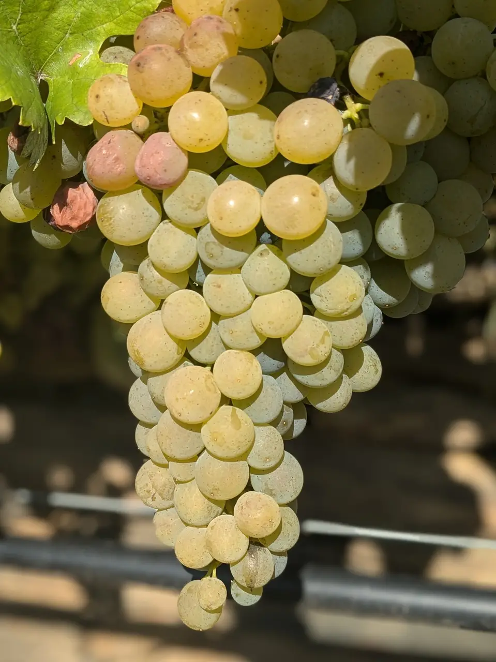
the green grape at pixel (309,130)_width: 0.016 m
depth of the green grape at pixel (309,130): 0.217 m
